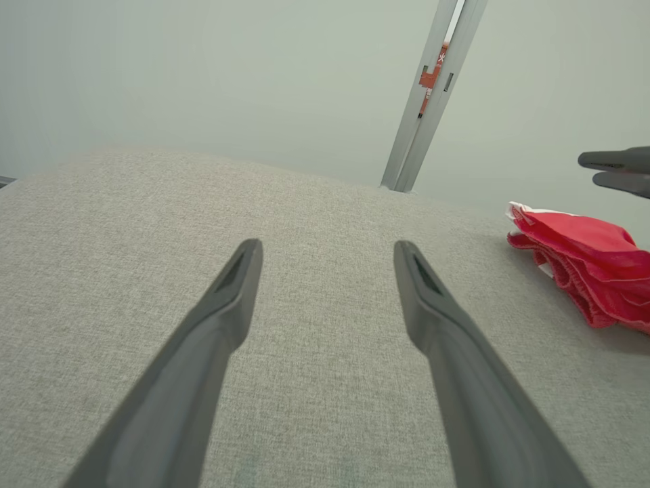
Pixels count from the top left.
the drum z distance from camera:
No drum in this image
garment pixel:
615,270
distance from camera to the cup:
Can't see any cup
